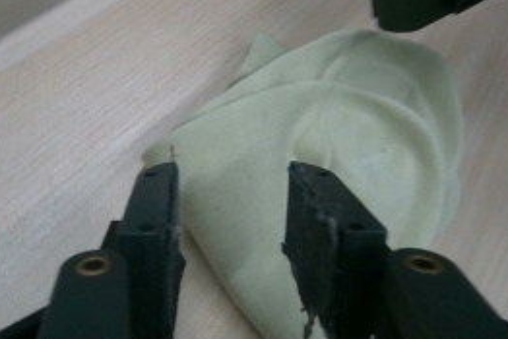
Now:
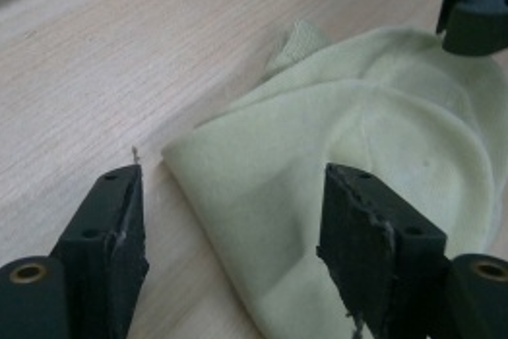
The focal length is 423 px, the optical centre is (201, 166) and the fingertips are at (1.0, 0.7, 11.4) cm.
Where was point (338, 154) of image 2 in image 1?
[300, 147]
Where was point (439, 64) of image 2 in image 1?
[390, 61]
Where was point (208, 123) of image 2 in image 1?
[180, 127]
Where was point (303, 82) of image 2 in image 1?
[264, 85]
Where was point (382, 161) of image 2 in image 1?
[342, 151]
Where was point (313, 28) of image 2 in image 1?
[272, 38]
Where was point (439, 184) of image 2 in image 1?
[396, 168]
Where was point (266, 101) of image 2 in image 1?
[230, 104]
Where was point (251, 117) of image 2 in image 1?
[217, 119]
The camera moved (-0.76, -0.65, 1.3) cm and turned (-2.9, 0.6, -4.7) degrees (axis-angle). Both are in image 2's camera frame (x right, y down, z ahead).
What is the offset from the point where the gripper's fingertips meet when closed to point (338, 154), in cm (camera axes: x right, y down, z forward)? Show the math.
Match in image 1: (300, 147)
Lens distortion: small
With the camera's turn undone = (300, 147) rotated by (2.9, -0.6, 4.7) degrees = (298, 134)
Parallax in x = 298 − 338 = -40 px
Pixels from centre = 298 − 201 = 97 px
Depth = (focal length × move right − pixels from centre × move ahead) ÷ parallax = (423 × (-0.76) − 97 × 1.3) ÷ (-40) = (-321.48 − 126.1) ÷ (-40) = -447.58 ÷ (-40) = 11.2 cm
Right of the camera = (x − centre x) × depth ÷ focal length = (338 − 201) × 11.2 ÷ 423 = 3.6 cm
Down from the camera = (y − centre y) × depth ÷ focal length = (154 − 166) × 11.2 ÷ 423 = -0.3 cm
Offset = (right, down, depth) − fingertips = (3.6, -0.3, 11.2) − (1.0, 0.7, 11.4) = (2.6, -1.0, -0.2) cm
Between the fingers? maybe
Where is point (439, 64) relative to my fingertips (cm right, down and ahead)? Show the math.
Match in image 1: (390, 61)
Lens distortion: small
With the camera's turn undone = (390, 61) rotated by (2.9, -0.6, 4.7) degrees = (396, 54)
Parallax in x = 396 − 439 = -43 px
Pixels from centre = 396 − 201 = 195 px
Depth = (focal length × move right − pixels from centre × move ahead) ÷ parallax = (423 × (-0.76) − 195 × 1.3) ÷ (-43) = (-321.48 − 253.5) ÷ (-43) = -574.98 ÷ (-43) = 13.4 cm
Right of the camera = (x − centre x) × depth ÷ focal length = (439 − 201) × 13.4 ÷ 423 = 7.5 cm
Down from the camera = (y − centre y) × depth ÷ focal length = (64 − 166) × 13.4 ÷ 423 = -3.2 cm
Offset = (right, down, depth) − fingertips = (7.5, -3.2, 13.4) − (1.0, 0.7, 11.4) = (6.5, -3.9, 2.0) cm
Between the fingers? no
